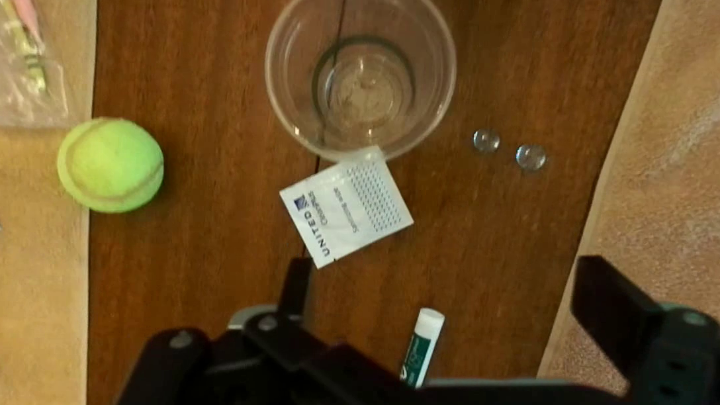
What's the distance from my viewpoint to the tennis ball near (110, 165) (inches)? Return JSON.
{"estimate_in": 12.4}
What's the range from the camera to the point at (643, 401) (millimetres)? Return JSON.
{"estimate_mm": 81}
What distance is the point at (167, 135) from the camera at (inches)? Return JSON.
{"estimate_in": 14.2}
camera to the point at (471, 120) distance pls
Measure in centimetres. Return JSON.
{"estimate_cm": 35.0}
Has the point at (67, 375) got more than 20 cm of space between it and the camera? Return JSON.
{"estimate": true}
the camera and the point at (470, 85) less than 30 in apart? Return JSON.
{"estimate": true}
